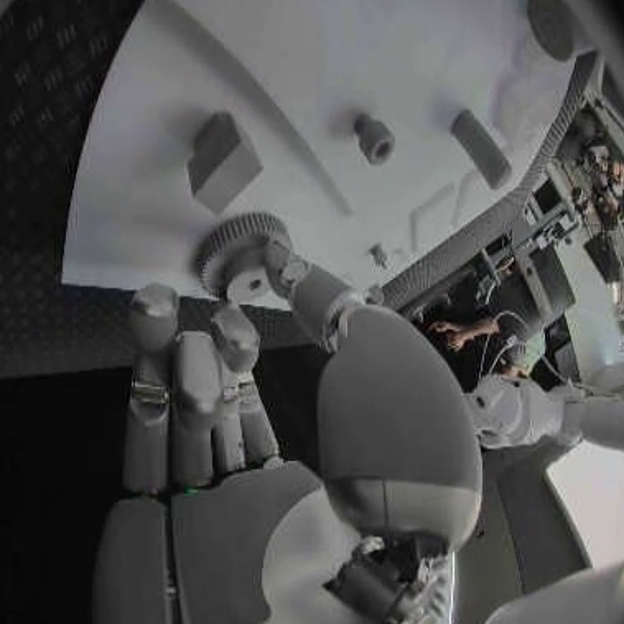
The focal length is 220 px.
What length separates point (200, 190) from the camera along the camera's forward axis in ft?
0.195

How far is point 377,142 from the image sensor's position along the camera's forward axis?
7.4cm

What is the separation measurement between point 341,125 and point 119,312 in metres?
0.163

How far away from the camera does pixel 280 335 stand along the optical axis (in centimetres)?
35.2

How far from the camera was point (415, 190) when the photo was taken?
165 millimetres

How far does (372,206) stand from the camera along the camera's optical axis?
158 millimetres

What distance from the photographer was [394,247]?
10.09 inches

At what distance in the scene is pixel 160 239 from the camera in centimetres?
9.5

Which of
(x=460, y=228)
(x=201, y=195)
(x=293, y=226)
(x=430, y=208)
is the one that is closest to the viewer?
(x=201, y=195)

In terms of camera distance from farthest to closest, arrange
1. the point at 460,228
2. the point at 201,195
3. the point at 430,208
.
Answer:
the point at 460,228 → the point at 430,208 → the point at 201,195

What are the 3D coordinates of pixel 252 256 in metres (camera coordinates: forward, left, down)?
(0.120, 0.032, -0.025)

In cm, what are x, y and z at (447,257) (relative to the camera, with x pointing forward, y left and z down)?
(46.0, -30.9, -10.3)

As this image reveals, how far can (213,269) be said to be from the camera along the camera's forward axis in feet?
0.388

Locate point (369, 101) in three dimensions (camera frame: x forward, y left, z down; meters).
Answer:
(0.078, -0.026, -0.071)

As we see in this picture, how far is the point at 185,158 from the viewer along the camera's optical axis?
72 millimetres

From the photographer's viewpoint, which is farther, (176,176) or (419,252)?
(419,252)

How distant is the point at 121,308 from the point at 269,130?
0.437 feet

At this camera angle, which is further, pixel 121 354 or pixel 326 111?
pixel 121 354

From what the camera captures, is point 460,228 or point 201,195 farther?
point 460,228

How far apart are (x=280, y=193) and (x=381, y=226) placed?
11.6 cm

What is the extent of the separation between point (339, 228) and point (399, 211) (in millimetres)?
62

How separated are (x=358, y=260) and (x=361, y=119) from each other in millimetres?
165

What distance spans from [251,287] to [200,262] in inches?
1.35
